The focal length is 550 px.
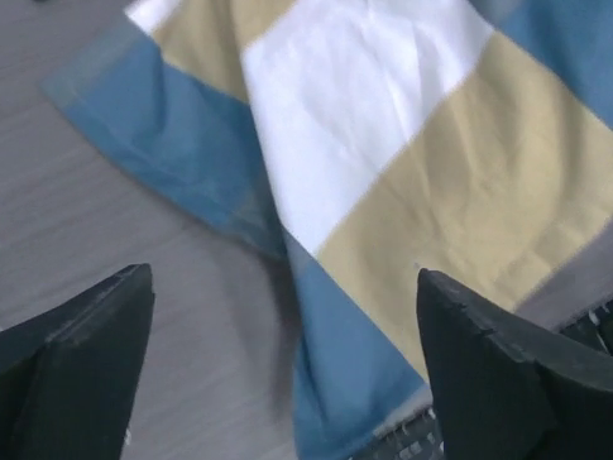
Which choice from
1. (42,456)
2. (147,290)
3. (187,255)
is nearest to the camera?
(42,456)

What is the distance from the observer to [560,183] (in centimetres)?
41.8

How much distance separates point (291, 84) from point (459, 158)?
0.136 metres

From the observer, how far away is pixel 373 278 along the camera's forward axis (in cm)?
39.9

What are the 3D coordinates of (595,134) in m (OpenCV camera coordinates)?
(0.216, -0.072, 0.410)

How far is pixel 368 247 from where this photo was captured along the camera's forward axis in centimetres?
40.0

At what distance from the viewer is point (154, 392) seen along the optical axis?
0.440 metres

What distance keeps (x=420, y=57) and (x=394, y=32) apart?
1.07 inches

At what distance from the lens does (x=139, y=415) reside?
436 mm

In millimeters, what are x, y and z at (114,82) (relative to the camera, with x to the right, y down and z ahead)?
(-169, -129, 469)

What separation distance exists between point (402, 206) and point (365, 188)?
31mm

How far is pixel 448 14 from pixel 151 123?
259mm

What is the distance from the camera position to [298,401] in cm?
40.8

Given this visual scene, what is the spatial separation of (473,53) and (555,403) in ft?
1.275

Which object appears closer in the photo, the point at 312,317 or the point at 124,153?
the point at 312,317

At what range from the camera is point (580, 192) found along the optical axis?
1.366 feet

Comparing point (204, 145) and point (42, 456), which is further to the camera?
point (204, 145)

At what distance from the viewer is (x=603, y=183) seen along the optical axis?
41.5 cm

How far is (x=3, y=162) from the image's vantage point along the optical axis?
0.445m

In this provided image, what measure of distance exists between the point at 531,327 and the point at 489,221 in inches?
12.97

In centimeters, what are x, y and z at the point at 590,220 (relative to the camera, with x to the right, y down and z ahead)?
(21.6, -0.7, 41.9)

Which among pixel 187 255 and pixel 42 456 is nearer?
pixel 42 456

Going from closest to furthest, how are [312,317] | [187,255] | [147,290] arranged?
[147,290] < [312,317] < [187,255]
